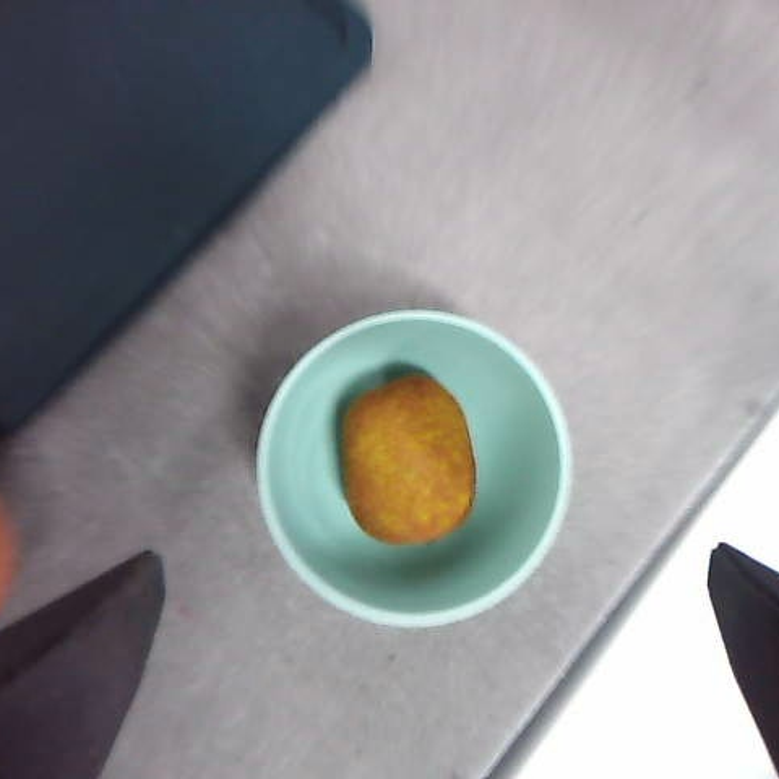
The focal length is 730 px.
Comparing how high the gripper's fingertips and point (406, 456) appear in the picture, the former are lower.
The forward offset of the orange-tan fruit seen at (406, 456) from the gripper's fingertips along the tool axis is 16.4 cm.
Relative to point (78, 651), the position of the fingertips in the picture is higher.
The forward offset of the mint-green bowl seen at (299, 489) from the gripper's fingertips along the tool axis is 16.8 cm.
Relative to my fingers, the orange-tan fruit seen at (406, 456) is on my left.
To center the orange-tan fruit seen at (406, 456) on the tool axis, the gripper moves 1.4 cm left and 5.8 cm down.
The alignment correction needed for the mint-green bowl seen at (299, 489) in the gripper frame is 5.9 cm left and 7.5 cm down.
